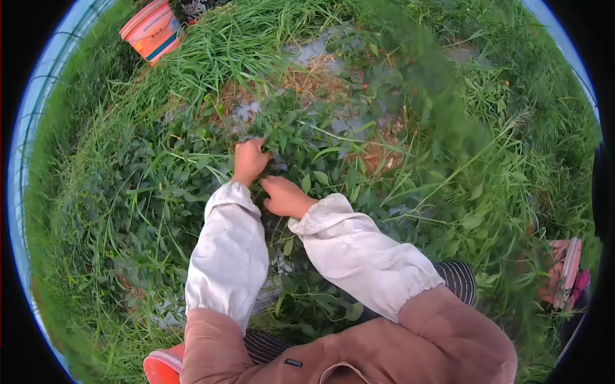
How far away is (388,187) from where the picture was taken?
0.485 meters

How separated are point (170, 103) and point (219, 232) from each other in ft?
2.140

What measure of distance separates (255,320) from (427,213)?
2.196ft

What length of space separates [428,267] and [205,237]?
0.369 meters

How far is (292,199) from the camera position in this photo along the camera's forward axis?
0.396 metres

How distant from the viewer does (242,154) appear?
423mm

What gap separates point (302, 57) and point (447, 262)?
0.858 meters

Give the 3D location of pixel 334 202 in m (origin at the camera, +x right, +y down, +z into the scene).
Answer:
(0.047, 0.018, 0.368)

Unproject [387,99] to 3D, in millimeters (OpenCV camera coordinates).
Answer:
(278, -334, 604)

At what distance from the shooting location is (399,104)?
1.873ft

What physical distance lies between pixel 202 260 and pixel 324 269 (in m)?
0.217

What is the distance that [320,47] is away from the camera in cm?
66.0

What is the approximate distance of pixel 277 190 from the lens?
0.410m

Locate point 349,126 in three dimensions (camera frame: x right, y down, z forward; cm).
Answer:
(13.0, -21.3, 59.5)

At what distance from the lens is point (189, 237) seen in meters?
0.494

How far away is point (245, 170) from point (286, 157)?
14.9 centimetres

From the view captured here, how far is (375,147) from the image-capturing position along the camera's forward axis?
608 mm

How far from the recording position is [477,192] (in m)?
0.419
